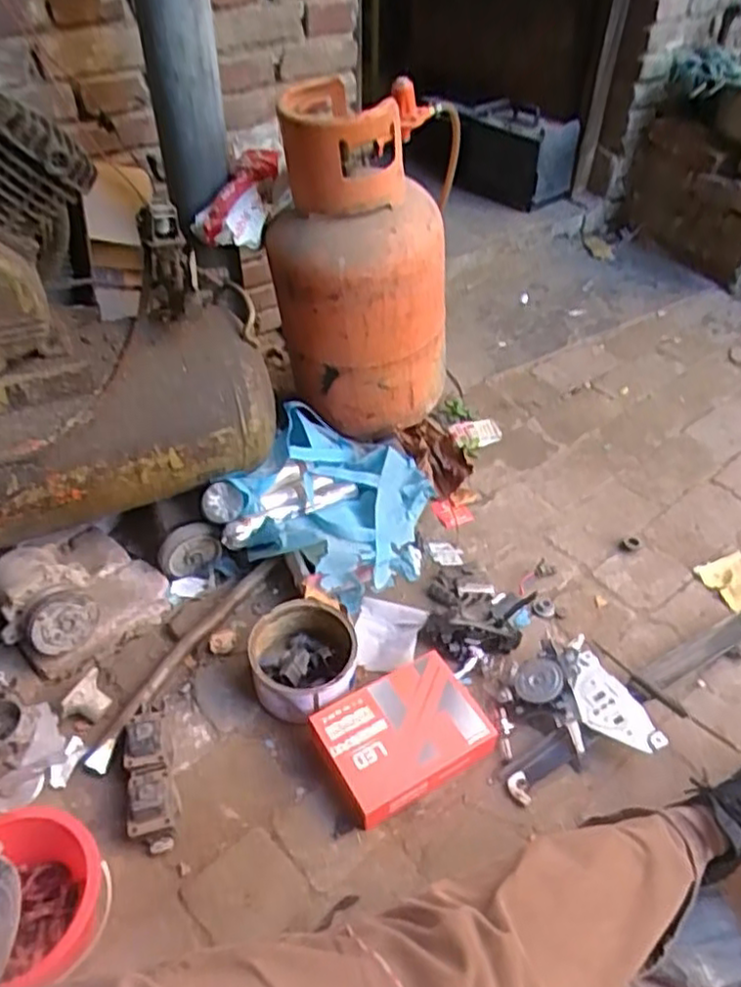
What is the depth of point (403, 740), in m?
0.929
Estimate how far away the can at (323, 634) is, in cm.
101.0
